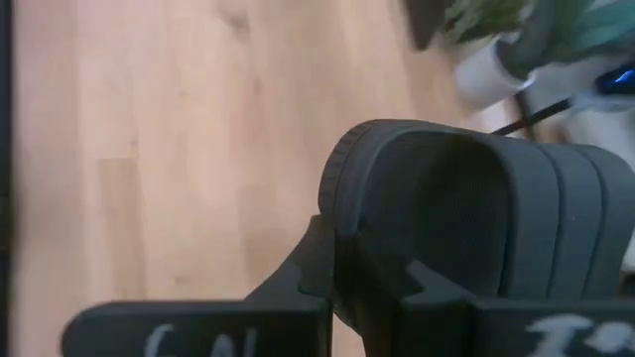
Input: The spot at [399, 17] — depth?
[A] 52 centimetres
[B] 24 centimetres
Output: [A]
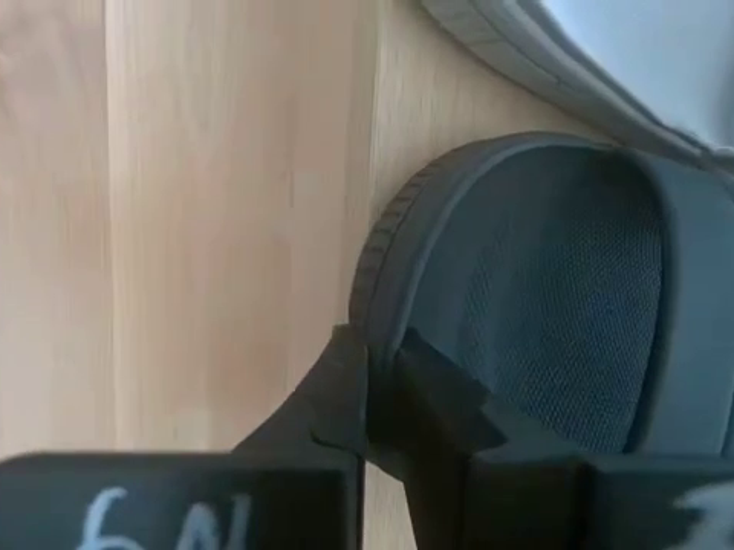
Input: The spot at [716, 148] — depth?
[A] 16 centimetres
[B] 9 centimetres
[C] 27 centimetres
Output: [A]
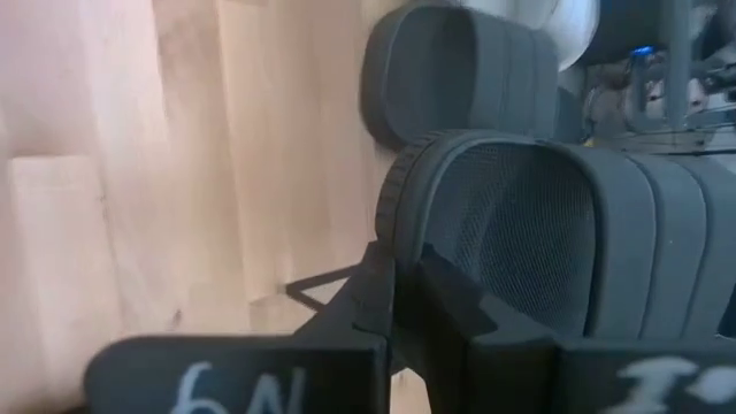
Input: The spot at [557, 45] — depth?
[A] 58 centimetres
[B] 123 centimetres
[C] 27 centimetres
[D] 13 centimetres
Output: [C]
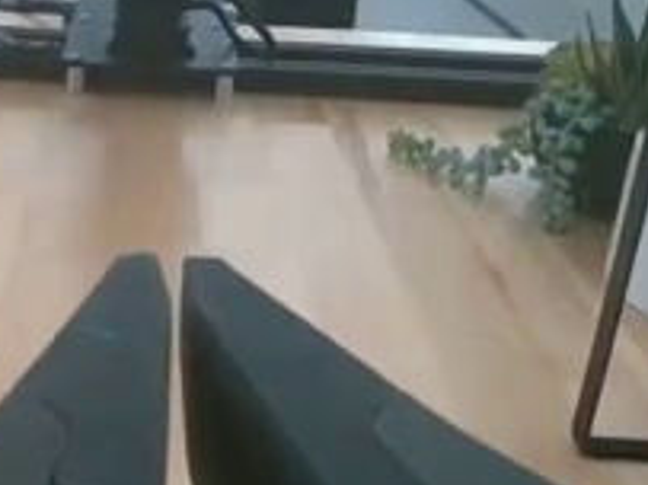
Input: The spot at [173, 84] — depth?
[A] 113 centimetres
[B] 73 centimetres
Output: [B]
